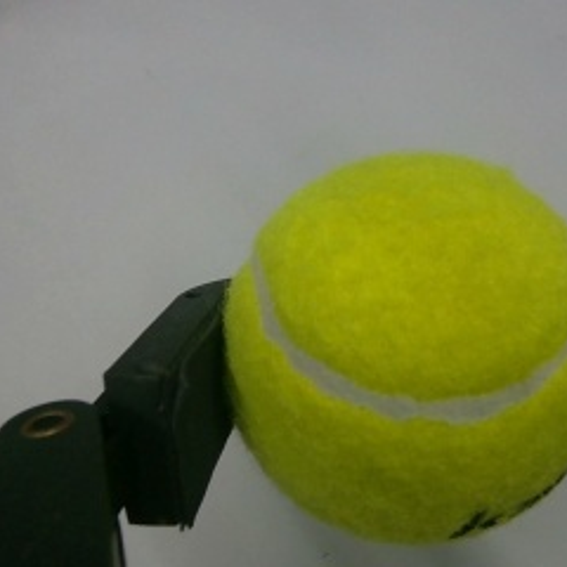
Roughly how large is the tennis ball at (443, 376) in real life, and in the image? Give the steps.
True size ≈ 5.8 cm
Opposite edges: (279, 212), (553, 486)
Apparent size = sqrt((553 - 279)^2 + (486 - 212)^2) = 387 px
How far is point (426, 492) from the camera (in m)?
0.07
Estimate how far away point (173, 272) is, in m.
0.18
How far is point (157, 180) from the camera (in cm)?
19.7
